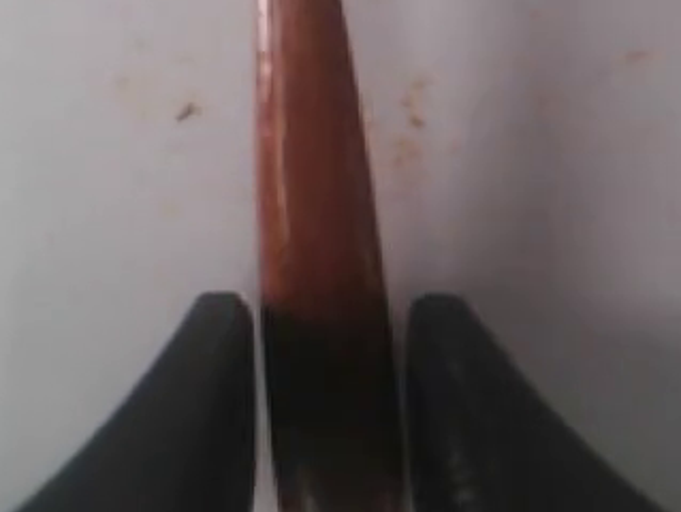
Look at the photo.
Operator: Camera distance of the point at (24, 421)? Answer in cm.
Robot: 13.4 centimetres
Operator: What is the depth value of the point at (410, 45)? Answer in cm.
Robot: 12.2 centimetres
Operator: What's the distance between the point at (24, 421) and the point at (410, 45)? Answer in cm.
Robot: 6.7 centimetres
Operator: Could you estimate how far the point at (1, 478) is from the camera? Answer in cm.
Robot: 13.5 centimetres
